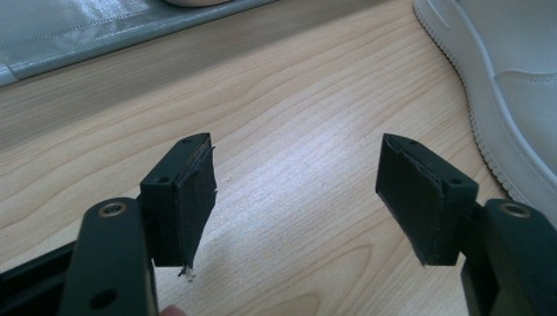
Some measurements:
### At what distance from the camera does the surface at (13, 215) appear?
13.4 centimetres

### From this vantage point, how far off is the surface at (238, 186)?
16.0 centimetres

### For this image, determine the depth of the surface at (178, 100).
18.2 centimetres

